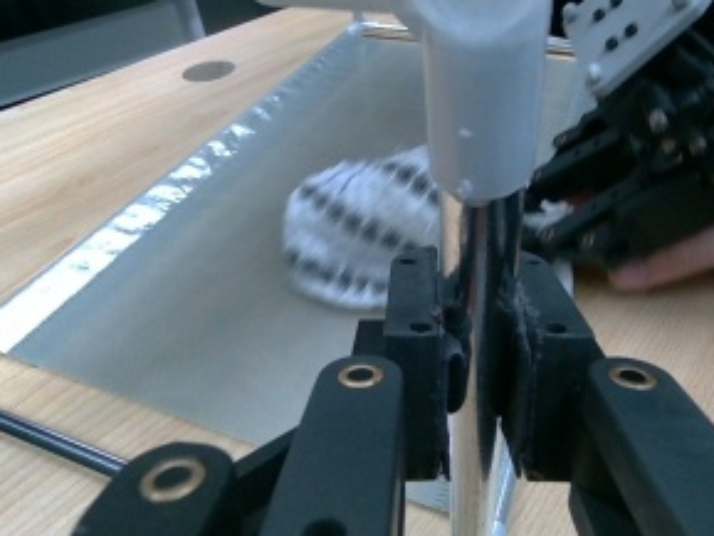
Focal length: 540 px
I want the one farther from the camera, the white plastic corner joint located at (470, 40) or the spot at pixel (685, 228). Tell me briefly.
It's the spot at pixel (685, 228).

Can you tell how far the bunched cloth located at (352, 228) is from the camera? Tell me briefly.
Close to 27.9 cm.

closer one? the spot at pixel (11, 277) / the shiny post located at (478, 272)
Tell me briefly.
The shiny post located at (478, 272).

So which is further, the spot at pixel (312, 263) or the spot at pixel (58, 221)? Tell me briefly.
The spot at pixel (58, 221) is farther.

